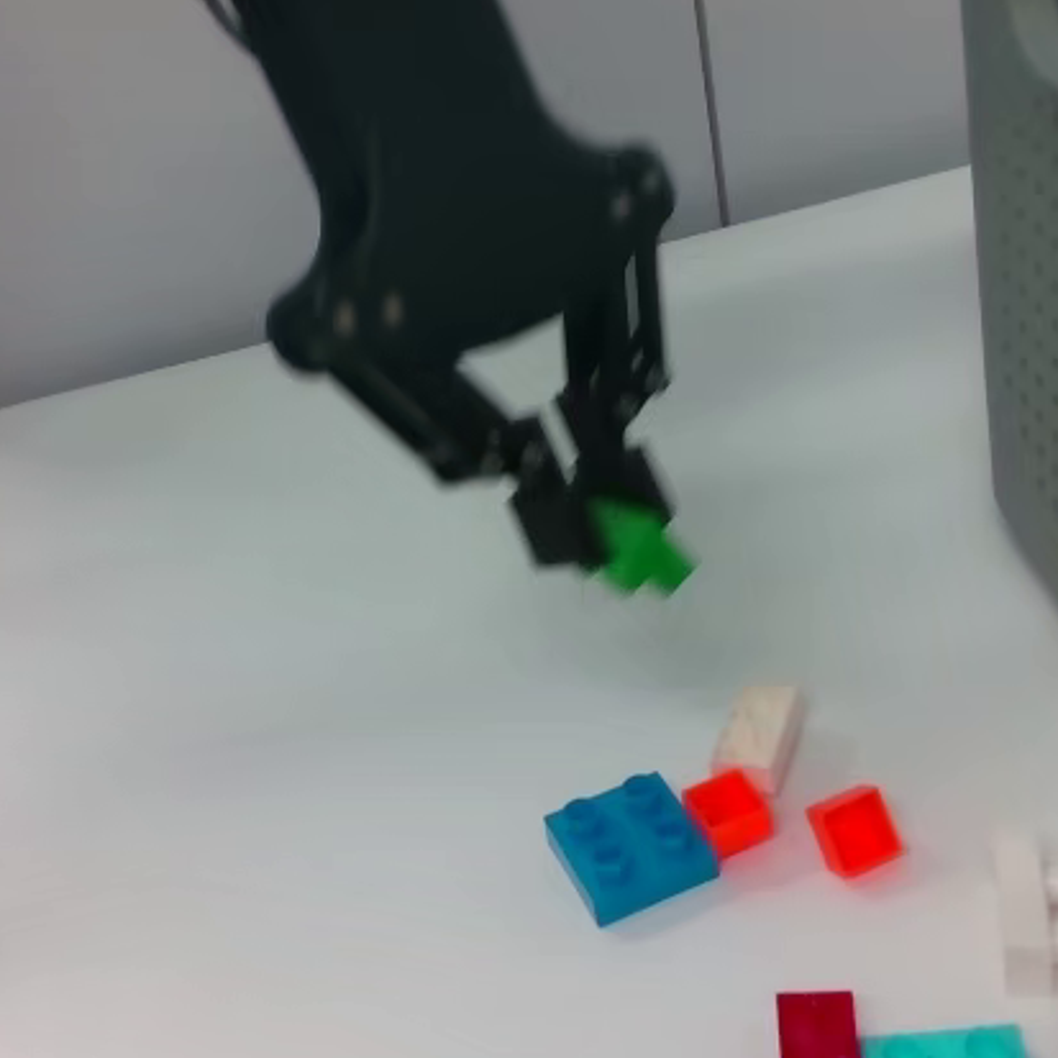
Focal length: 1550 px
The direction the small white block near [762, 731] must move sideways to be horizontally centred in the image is left.
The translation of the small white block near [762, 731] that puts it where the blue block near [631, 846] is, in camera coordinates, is 0.035 meters left, 0.023 meters down and 0.024 meters back.
